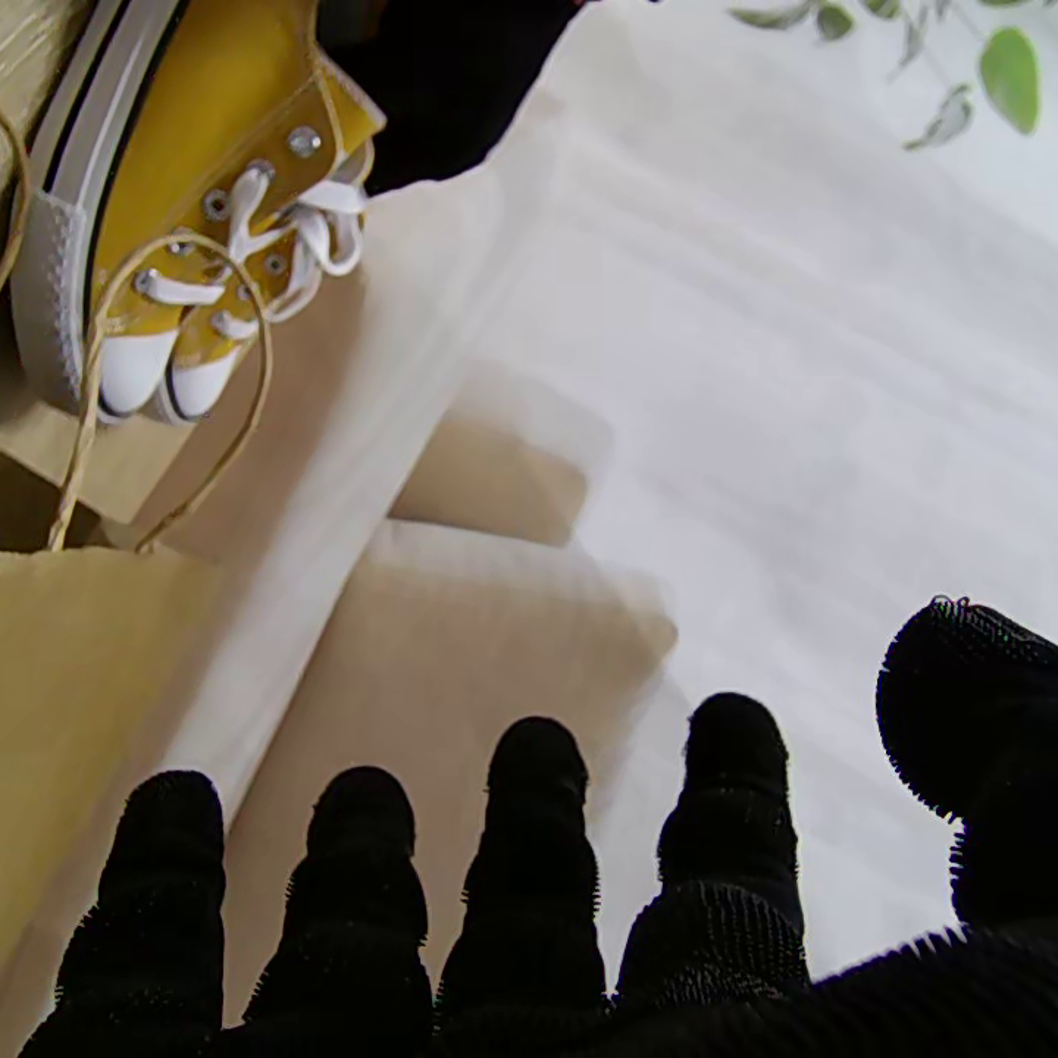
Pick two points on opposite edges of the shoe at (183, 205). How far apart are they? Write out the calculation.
Physical span ~ 12.7 cm
Opposite edges: (41, 184), (359, 233)
Span in the image = sqrt((359 - 41)**2 + (233 - 184)**2) = 322 px
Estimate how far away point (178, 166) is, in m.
0.279
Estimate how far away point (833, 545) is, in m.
0.636
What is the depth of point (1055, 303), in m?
0.734
